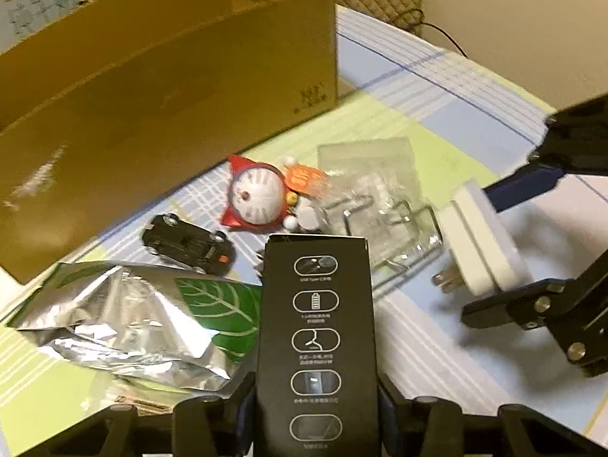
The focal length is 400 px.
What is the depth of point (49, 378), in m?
0.233
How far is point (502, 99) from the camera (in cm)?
37.2
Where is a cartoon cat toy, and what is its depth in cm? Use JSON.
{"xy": [256, 198], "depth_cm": 25.7}
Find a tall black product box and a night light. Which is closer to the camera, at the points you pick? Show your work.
Tall black product box: at (316, 341), depth ≈ 13.6 cm
Night light: at (481, 244), depth ≈ 17.0 cm
Compare the depths: 13.6 < 17.0
Closer: tall black product box
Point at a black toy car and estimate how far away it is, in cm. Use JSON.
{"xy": [186, 241], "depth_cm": 26.5}
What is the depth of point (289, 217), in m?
0.270
